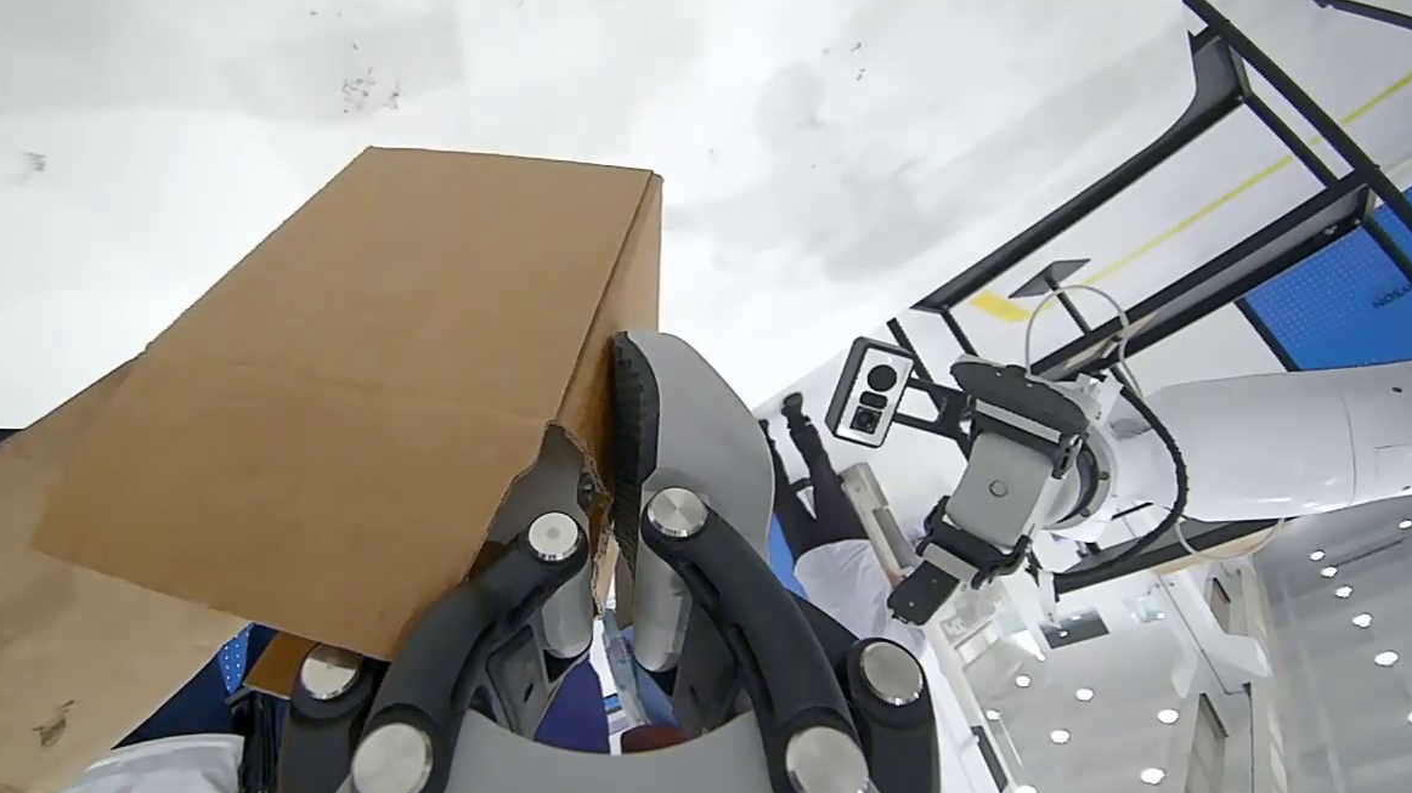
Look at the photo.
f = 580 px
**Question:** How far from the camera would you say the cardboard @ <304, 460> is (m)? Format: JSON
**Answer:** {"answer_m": 0.091}

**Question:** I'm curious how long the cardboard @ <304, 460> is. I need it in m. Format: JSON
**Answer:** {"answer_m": 0.115}

